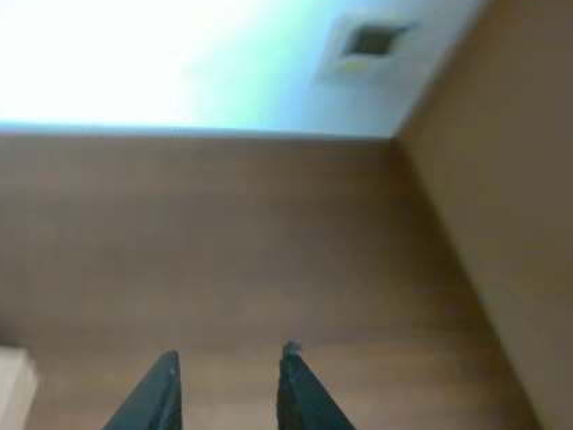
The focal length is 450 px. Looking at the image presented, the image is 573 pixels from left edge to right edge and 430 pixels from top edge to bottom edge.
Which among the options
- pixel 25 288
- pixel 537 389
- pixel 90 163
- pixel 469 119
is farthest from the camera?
pixel 469 119

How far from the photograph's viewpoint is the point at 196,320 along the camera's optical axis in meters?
0.607

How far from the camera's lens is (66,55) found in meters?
0.640

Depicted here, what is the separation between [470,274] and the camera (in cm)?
79.5

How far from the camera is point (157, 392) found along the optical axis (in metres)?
0.073

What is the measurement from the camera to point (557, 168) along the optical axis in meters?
0.645

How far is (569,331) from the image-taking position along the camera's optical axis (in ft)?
2.066

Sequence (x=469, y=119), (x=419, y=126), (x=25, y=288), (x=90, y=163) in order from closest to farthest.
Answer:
(x=25, y=288)
(x=90, y=163)
(x=469, y=119)
(x=419, y=126)

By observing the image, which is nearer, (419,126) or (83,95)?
(83,95)

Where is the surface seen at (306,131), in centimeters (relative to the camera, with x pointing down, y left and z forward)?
(-16.5, -3.6, 89.6)

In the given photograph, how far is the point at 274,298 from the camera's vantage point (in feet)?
2.179

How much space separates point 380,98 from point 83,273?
0.614 metres

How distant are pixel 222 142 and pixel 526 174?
0.495 metres

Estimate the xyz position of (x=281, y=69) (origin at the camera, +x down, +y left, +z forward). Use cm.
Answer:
(-24.7, 1.0, 76.1)

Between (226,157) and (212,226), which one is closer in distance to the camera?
(212,226)

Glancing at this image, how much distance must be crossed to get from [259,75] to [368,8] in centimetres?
19.8

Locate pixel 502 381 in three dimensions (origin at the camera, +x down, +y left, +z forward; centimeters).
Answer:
(24.0, -30.8, 68.8)

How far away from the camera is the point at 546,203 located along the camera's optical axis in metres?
0.661

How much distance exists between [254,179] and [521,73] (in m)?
0.440

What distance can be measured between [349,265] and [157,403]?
68.5cm

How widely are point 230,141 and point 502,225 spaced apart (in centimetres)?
47.7

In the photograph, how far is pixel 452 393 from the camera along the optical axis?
2.146 ft

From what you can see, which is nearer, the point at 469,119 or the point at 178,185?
the point at 178,185
